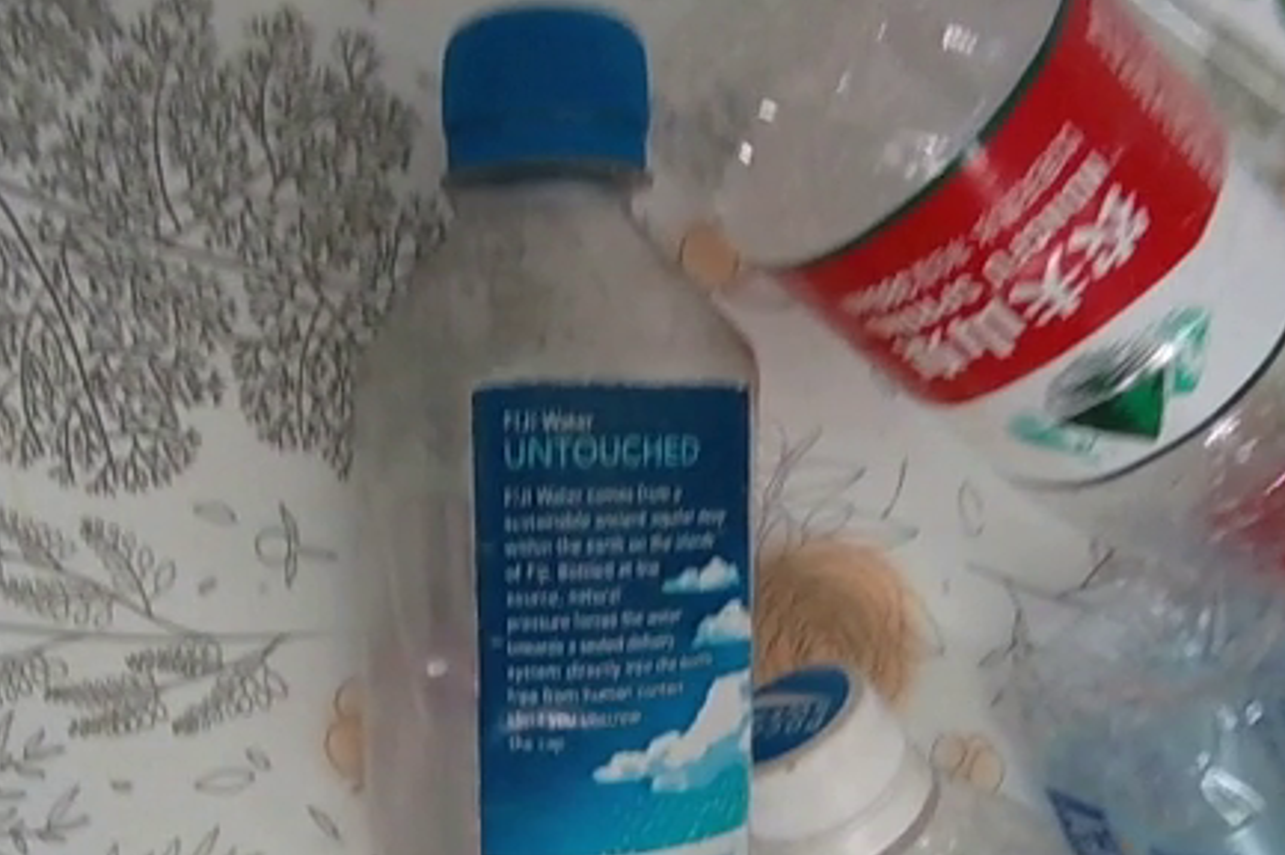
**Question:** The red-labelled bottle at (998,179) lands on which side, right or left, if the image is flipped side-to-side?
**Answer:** left

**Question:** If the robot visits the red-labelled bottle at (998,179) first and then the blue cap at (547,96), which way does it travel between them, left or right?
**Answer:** left

